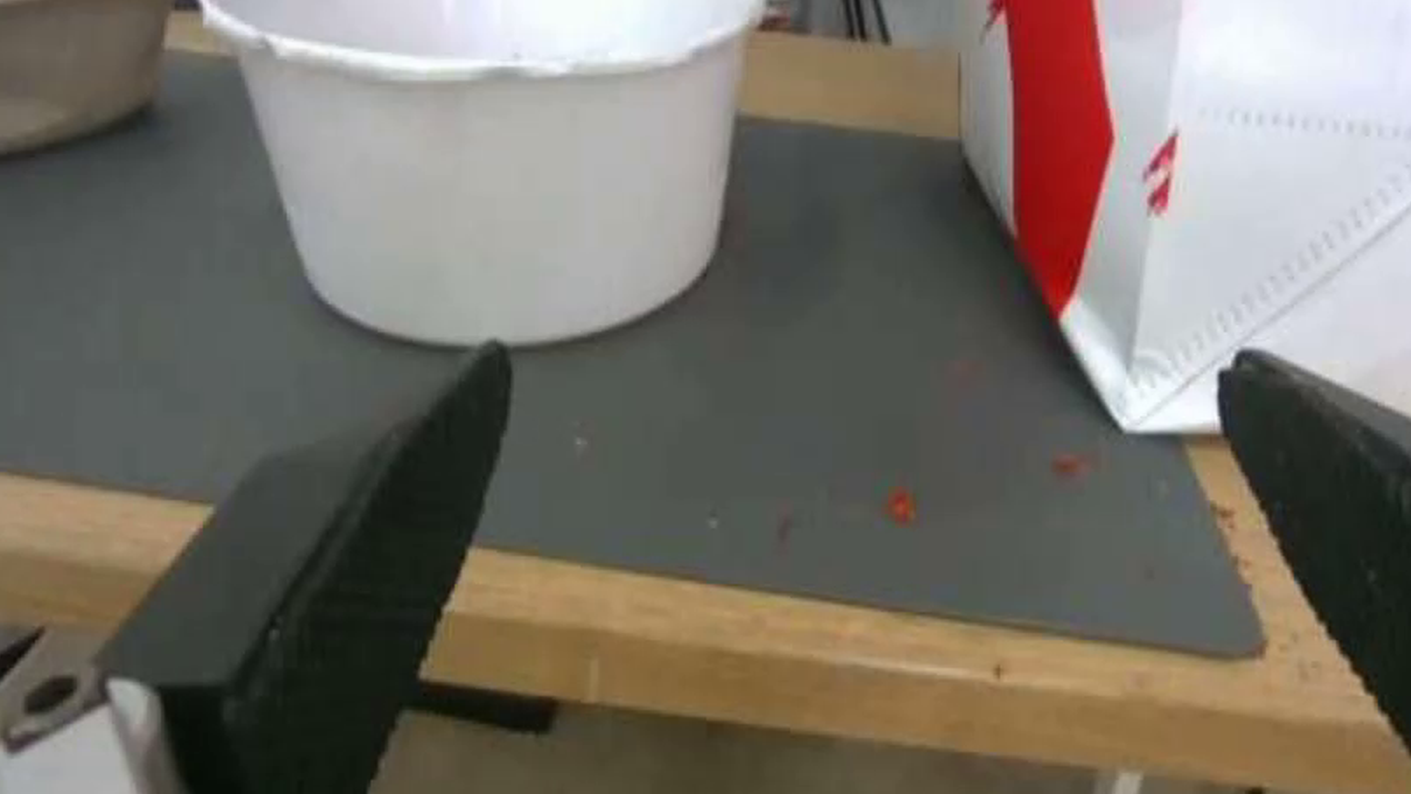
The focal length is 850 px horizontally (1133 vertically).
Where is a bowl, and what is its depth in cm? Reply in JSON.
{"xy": [495, 114], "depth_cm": 28.8}
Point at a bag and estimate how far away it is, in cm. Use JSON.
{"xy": [1294, 13], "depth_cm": 28.1}
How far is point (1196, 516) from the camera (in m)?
0.29
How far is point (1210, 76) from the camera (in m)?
0.29
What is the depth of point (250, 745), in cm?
6.4
